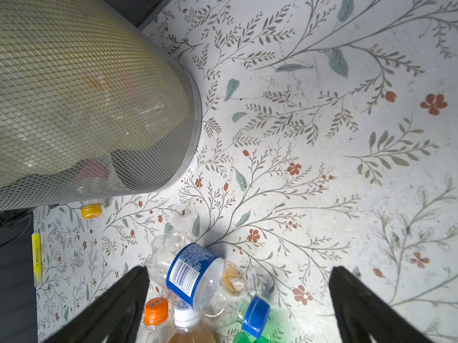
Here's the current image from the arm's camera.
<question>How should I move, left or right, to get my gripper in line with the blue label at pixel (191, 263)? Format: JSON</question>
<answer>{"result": "left"}</answer>
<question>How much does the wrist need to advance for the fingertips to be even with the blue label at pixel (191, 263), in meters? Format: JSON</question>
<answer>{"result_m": 0.086}</answer>
